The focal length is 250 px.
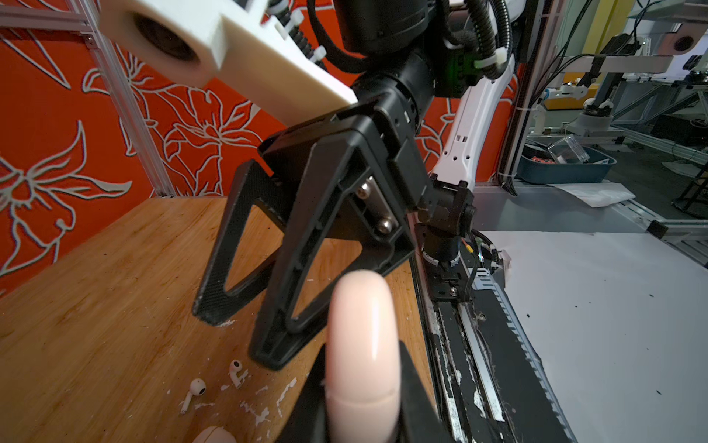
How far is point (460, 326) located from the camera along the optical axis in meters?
0.36

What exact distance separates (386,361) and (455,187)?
35.6 cm

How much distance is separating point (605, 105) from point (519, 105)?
0.71 meters

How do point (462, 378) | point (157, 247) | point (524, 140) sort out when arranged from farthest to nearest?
point (524, 140) → point (157, 247) → point (462, 378)

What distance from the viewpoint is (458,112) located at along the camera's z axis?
15.85 inches

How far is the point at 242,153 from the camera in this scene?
0.73m

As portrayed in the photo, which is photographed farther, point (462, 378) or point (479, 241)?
point (479, 241)

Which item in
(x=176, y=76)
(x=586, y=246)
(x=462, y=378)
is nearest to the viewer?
(x=176, y=76)

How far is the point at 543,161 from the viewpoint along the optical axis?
27.07 inches

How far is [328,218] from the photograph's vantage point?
4.10 inches

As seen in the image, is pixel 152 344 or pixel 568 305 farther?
pixel 568 305

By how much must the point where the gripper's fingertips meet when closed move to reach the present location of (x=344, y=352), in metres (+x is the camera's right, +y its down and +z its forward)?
(-0.004, -0.015, -0.028)

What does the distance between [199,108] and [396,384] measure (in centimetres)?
81.9

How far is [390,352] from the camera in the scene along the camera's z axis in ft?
0.23

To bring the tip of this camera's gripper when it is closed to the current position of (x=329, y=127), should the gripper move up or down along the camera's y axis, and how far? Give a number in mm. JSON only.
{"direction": "up", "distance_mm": 89}

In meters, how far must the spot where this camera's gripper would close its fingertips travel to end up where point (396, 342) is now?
0.03

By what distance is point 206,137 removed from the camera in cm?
71.6

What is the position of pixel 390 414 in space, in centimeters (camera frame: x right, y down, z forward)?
(0.8, 4.8, 6.3)

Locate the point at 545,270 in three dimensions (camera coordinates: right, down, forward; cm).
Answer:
(33.4, 9.4, 44.2)

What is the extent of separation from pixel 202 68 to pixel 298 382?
31.9 centimetres

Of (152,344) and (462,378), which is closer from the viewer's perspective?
(462,378)

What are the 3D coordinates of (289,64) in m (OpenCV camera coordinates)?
(-0.031, -0.063, 0.112)

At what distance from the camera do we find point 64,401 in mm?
294

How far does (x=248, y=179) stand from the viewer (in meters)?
0.14

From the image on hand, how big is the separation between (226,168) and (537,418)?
846 millimetres

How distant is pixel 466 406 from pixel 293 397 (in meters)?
0.20

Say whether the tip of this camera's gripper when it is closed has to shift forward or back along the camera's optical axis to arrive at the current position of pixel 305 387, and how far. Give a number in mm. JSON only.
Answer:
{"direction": "back", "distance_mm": 23}
